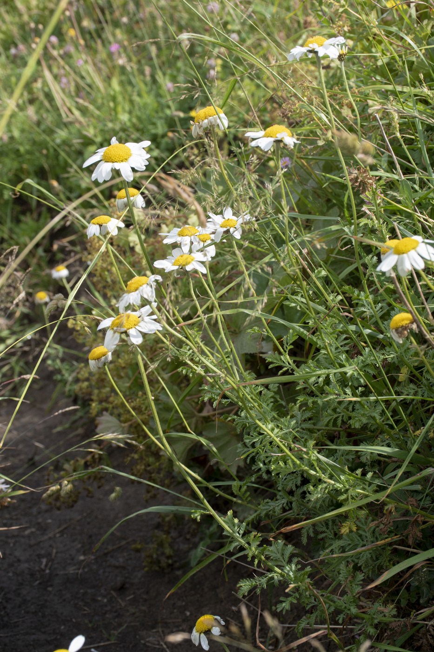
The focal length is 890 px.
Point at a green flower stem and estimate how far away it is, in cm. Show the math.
Pixel: (344, 171)
Edge pixels: (317, 55), (367, 292)
Span in the image = sqrt((367 - 317)**2 + (292 - 55)**2) = 242 px
Physical span ~ 14.0 cm
Distance from the camera = focal length * physical span / span in the image = 890 * 14.0 / 242 = 51.5 cm
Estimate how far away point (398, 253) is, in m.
0.45
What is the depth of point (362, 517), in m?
0.53
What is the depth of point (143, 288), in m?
0.47
